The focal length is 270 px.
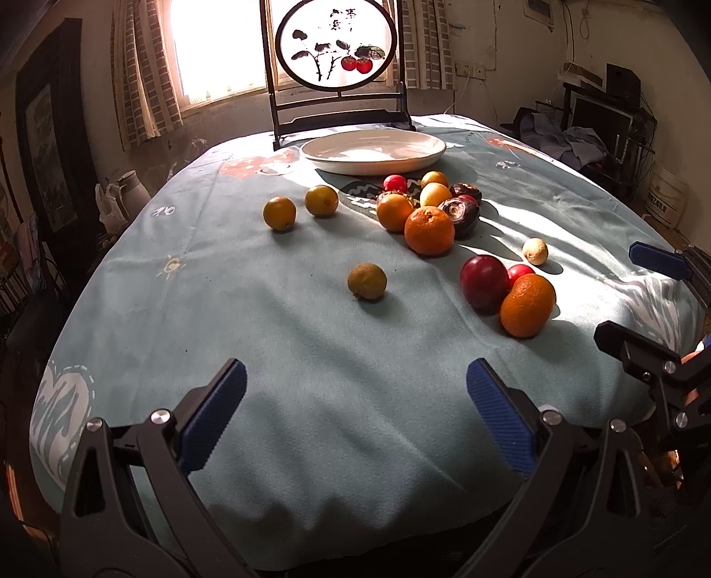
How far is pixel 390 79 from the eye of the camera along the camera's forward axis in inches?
38.98

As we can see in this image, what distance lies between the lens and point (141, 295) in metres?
0.223

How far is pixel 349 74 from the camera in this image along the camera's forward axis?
1.806ft

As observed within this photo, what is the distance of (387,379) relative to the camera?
0.147 m

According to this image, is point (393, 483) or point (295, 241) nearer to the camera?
point (393, 483)

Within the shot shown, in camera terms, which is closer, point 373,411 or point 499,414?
point 499,414

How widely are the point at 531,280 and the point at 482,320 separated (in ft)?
0.156

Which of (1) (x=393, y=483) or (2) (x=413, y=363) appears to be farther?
(2) (x=413, y=363)

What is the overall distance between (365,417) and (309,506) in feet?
0.182

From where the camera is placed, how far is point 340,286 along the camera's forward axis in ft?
0.726

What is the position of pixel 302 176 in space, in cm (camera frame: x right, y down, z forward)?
(-8.6, -17.0, 41.4)

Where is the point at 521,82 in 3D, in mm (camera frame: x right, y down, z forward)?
(975, -1167, 1055)

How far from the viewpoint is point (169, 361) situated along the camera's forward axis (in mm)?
166

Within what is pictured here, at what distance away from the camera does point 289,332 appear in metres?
0.184

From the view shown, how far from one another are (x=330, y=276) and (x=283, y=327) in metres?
0.064

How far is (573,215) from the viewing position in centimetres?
28.7

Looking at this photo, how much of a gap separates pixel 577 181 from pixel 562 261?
14.03 inches

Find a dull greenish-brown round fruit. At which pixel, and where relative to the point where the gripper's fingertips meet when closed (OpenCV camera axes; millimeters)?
(366, 282), offset (8, -35, 68)
